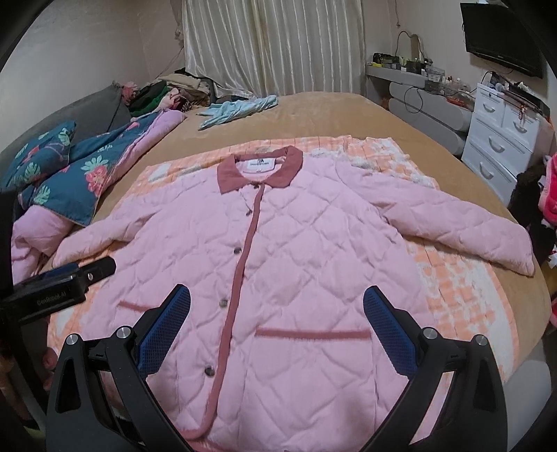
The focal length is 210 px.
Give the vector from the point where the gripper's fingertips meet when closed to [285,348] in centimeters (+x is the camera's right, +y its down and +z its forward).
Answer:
(0.9, 10.1, 8.7)

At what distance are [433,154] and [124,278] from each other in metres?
0.931

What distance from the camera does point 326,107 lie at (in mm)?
1050

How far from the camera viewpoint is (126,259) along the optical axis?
1.149 feet

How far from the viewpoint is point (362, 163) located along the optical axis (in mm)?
508

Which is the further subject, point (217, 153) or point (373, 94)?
point (373, 94)

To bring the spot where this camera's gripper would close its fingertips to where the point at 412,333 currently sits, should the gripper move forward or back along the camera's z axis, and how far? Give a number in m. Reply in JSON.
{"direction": "back", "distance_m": 0.066}

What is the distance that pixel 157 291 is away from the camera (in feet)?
0.950

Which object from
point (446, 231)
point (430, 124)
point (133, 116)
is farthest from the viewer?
point (133, 116)

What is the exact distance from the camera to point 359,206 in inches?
14.51

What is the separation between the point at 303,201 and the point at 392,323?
0.360m

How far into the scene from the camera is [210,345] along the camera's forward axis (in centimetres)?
22.5

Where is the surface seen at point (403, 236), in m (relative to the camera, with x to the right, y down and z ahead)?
(0.227, 0.016, 0.336)

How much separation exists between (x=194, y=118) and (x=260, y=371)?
1.563 meters

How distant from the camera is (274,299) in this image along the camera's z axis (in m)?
0.274

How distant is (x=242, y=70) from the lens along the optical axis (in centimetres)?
207.4

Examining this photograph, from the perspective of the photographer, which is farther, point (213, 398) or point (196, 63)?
point (196, 63)

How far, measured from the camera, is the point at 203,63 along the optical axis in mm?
1946

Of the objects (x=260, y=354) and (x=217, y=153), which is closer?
(x=260, y=354)

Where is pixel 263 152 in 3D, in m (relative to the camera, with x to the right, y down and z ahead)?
(-0.044, -0.244, 0.656)

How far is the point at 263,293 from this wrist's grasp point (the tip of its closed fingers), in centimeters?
16.4

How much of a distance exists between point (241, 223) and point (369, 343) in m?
0.300

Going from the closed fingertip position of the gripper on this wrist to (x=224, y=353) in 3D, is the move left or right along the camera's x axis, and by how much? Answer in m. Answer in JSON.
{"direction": "left", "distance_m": 0.064}

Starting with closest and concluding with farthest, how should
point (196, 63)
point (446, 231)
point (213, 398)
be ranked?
point (213, 398) → point (446, 231) → point (196, 63)

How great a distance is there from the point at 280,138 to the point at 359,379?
2.472ft

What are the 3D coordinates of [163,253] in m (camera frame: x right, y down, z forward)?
(-0.213, 0.048, 0.359)

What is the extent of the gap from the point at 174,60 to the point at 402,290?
3136 mm
